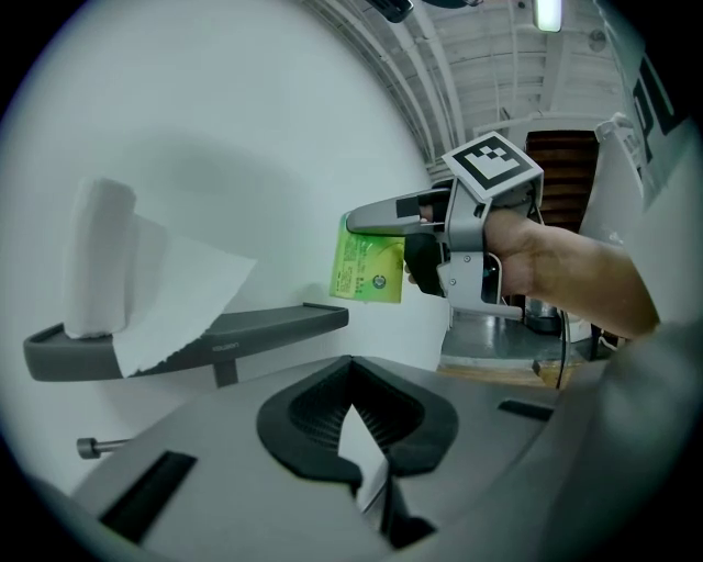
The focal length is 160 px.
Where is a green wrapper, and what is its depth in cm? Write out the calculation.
Position in the image: (367, 272)
Endpoints: (335, 255), (402, 264)
Apparent span = √((402 − 335)² + (264 − 255)²) = 68 px
True span ≈ 7.6 cm
Distance from the camera = focal length × true span ÷ apparent span = 160 × 7.6 ÷ 68 = 17.9 cm
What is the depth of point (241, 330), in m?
0.099
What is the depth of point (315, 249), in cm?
28.2
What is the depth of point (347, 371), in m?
0.098
